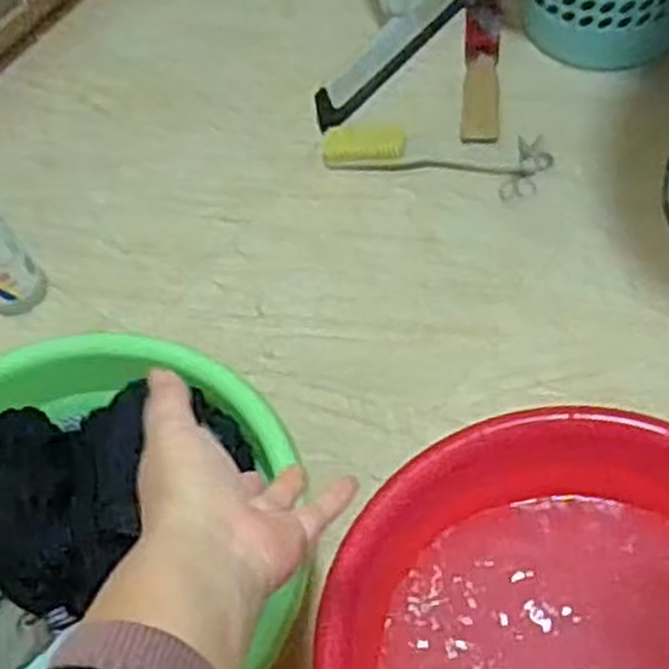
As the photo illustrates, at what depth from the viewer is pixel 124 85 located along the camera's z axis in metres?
1.137

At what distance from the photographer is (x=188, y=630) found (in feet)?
1.118

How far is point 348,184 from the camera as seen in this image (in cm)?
102.1

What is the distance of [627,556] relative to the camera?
70.0 cm

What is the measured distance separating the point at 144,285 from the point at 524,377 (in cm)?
40.8

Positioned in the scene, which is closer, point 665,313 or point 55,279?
point 665,313

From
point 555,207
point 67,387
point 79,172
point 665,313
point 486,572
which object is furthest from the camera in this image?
point 79,172

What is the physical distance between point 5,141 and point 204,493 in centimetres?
80.9

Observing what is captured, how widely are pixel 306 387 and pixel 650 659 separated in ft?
1.315

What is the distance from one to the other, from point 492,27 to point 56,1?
53.2cm

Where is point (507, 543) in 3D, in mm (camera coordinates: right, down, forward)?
(139, 168, 721)

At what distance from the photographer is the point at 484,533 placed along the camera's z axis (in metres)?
0.727

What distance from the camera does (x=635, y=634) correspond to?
66.4cm

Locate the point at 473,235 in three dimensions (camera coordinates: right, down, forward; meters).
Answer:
(0.145, -0.100, 0.967)

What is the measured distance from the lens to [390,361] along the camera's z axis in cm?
90.0

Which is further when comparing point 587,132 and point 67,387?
point 587,132

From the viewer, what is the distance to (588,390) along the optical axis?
0.854m

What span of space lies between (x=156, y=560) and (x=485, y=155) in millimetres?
734

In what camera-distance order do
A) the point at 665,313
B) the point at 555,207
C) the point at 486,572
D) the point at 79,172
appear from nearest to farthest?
the point at 486,572 < the point at 665,313 < the point at 555,207 < the point at 79,172

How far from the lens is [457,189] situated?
0.992 metres

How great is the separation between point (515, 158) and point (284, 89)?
0.278 metres

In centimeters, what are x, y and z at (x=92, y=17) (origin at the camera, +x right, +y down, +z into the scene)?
(-28.3, -37.0, 120.3)

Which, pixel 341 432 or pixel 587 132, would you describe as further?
pixel 587 132
